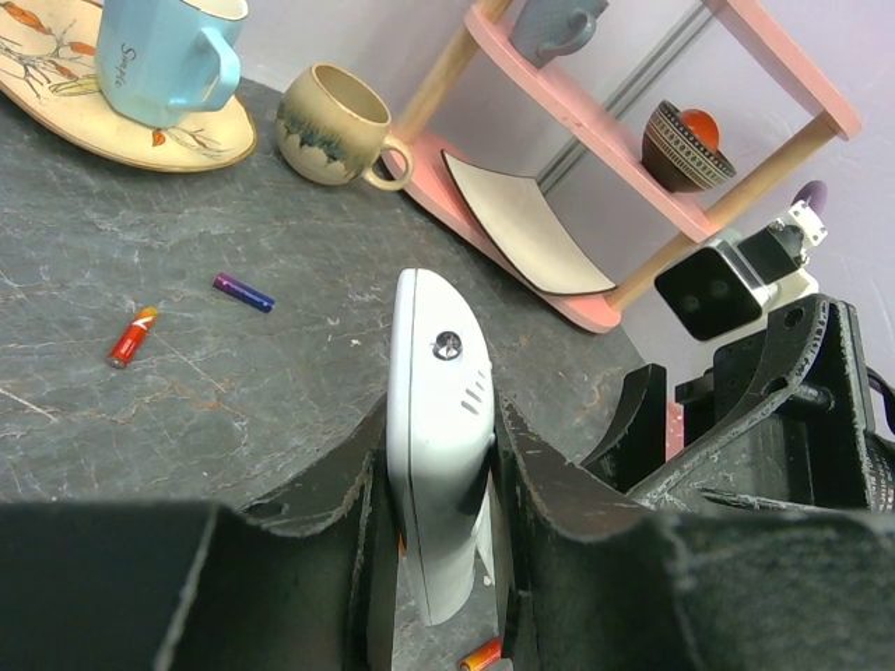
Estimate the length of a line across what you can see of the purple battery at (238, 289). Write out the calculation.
Actual size ≈ 4.3 cm
Edges: (215, 278), (273, 307)
Apparent size = √((273 - 215)² + (307 - 278)²) = 65 px
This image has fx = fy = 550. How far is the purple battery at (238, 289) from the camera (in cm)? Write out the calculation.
Distance = focal length × actual size / apparent size = 550 × 4.3 / 65 = 36.4 cm
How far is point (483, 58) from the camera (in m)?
0.733
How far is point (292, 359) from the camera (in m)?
0.388
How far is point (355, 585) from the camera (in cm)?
6.7
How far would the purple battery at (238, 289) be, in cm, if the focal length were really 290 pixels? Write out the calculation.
Distance = focal length × actual size / apparent size = 290 × 4.3 / 65 = 19.2 cm
